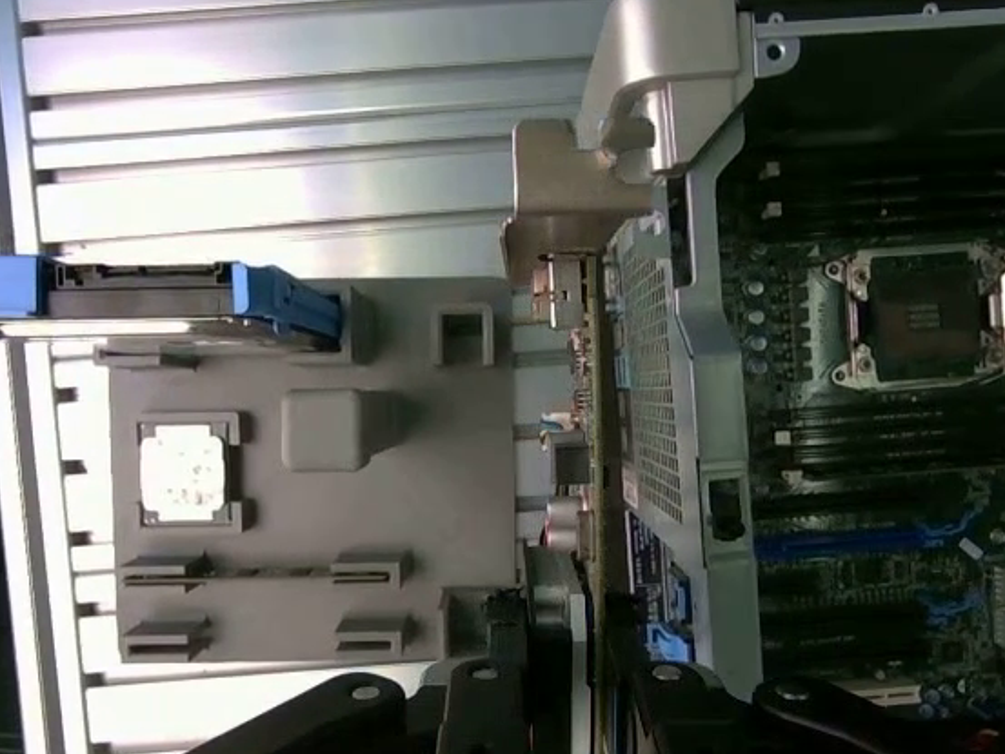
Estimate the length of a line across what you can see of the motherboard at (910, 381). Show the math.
True span ~ 29.7 cm
Opposite edges: (910, 144), (910, 707)
Span in the image = 707 - 144 = 563 px
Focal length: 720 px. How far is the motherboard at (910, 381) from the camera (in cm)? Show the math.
Distance from the camera = focal length * true span / span in the image = 720 * 29.7 / 563 = 38.0 cm
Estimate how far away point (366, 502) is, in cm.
38.9
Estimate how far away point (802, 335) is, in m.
0.373
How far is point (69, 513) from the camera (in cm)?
39.4
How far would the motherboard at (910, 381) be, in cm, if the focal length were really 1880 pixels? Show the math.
Distance from the camera = focal length * true span / span in the image = 1880 * 29.7 / 563 = 99.2 cm
